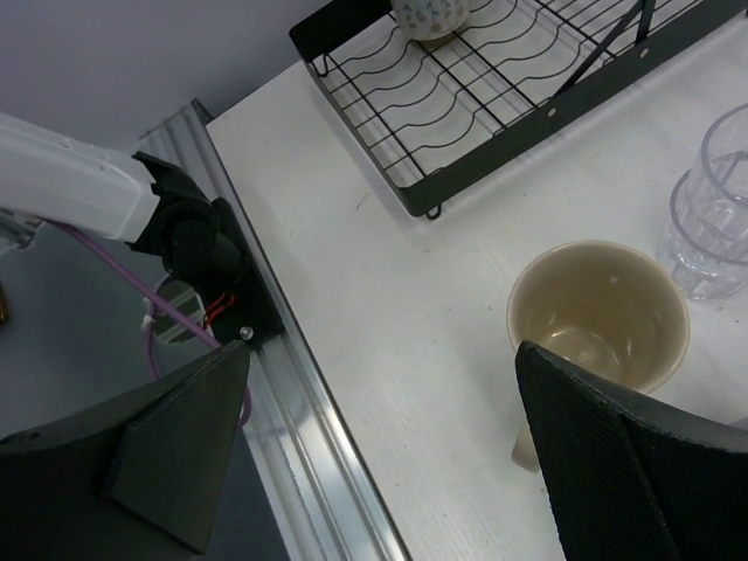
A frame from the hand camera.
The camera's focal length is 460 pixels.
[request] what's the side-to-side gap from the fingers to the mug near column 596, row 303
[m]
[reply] right: 0.144 meters
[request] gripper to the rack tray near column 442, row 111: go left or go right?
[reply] right
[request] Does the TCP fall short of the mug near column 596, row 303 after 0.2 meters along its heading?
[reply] no
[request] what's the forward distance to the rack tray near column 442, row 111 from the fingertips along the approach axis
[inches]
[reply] 14.6 inches
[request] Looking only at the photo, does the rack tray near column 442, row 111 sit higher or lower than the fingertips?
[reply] higher
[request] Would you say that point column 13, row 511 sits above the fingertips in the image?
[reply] no
